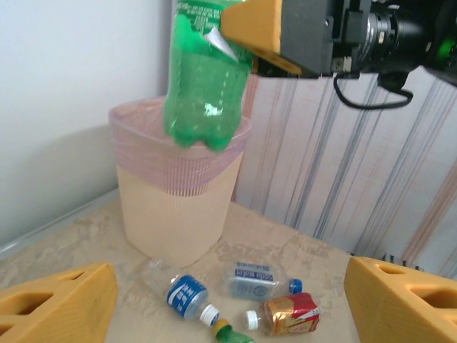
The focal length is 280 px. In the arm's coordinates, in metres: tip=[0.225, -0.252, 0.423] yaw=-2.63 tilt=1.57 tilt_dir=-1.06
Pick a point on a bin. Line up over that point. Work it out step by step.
Bin: pixel (178, 214)
Going straight down, the gripper lands: below the picture
Gap right in the picture ≈ -0.059 m
Gap up in the picture ≈ 0.357 m
Picture right, in the arm's axes = (cos(yaw), sin(yaw)) = (cos(-2.63), sin(-2.63)) = (-0.872, -0.490)
Picture up, in the arm's axes = (-sin(yaw), cos(yaw)) = (0.490, -0.872)
Move = gap right × picture right + gap up × picture up = -0.059 × (-0.872, -0.490) + 0.357 × (0.490, -0.872) = (0.226, -0.282) m
Goal = tip + move = (0.225, -0.252) + (0.226, -0.282) = (0.451, -0.534) m
Distance to move = √(0.226² + (-0.282)²) = 0.361 m
Lined up to begin with (within 0.02 m)? 0.361 ≥ 0.02, so no
